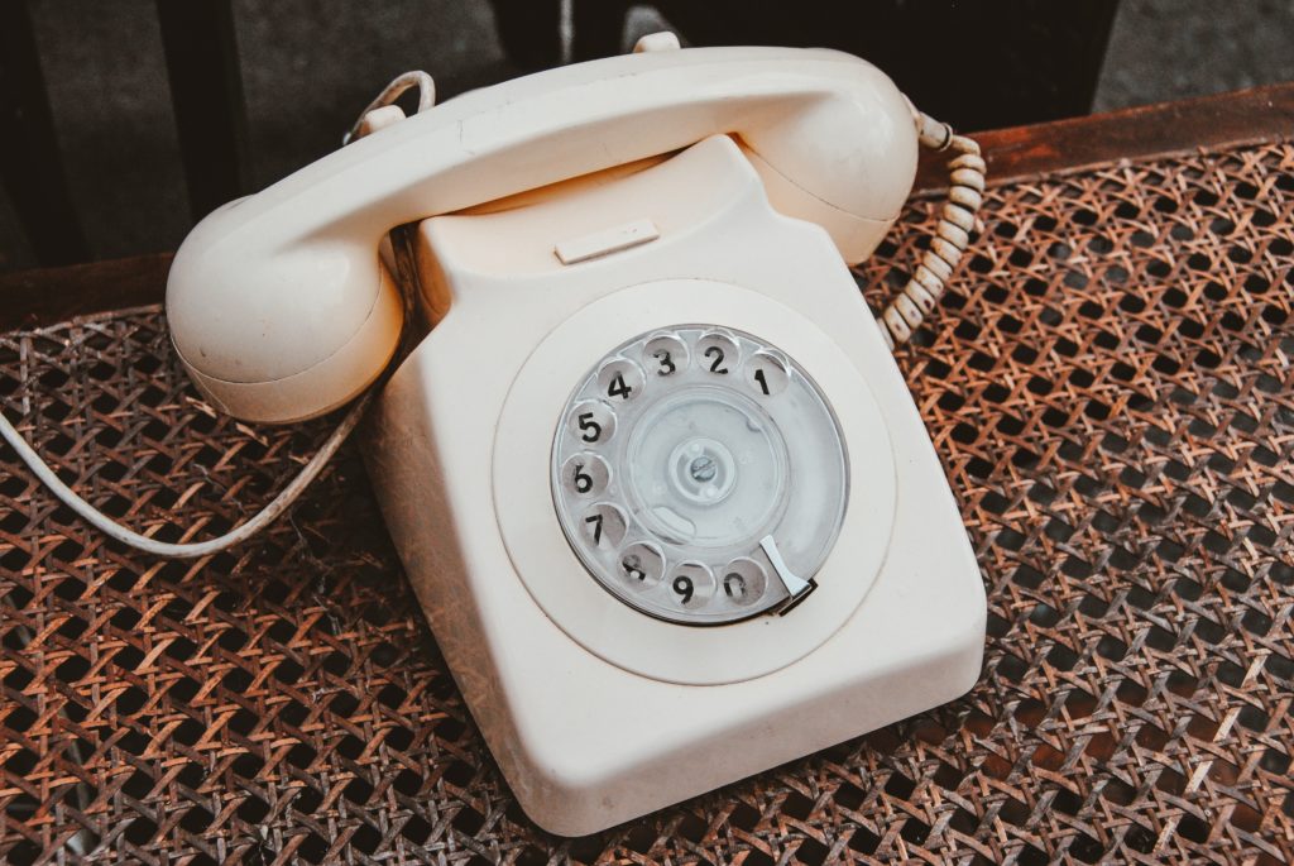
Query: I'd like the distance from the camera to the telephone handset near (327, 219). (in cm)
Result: roughly 51.3 centimetres
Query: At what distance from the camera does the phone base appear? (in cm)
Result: roughly 49.6 centimetres
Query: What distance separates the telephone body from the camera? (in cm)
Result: roughly 51.4 centimetres
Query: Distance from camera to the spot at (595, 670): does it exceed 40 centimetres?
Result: yes
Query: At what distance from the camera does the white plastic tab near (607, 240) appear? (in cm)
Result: roughly 52.7 centimetres
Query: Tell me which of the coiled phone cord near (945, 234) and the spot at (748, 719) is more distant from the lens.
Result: the coiled phone cord near (945, 234)
